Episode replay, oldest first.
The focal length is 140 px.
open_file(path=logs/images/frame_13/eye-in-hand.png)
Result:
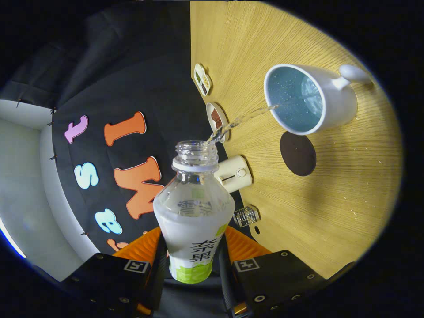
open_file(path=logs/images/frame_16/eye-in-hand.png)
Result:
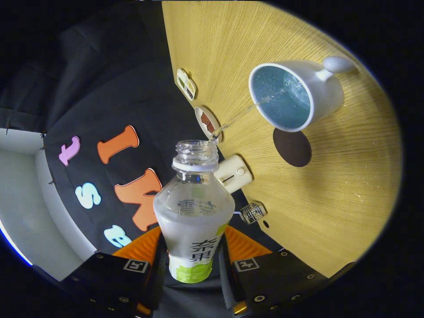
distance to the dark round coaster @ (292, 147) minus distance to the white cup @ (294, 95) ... 10 centimeters.
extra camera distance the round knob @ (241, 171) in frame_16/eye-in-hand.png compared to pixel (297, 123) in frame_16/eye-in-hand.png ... 35 centimeters.
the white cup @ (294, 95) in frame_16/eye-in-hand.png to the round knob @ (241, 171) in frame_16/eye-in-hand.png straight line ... 35 centimeters.
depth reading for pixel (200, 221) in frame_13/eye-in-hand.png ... 8 centimeters.
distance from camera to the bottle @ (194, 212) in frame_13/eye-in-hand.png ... 8 centimeters.
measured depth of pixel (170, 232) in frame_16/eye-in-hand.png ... 8 centimeters.
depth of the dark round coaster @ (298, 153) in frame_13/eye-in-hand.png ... 24 centimeters.
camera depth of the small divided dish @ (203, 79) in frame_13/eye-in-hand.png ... 53 centimeters.
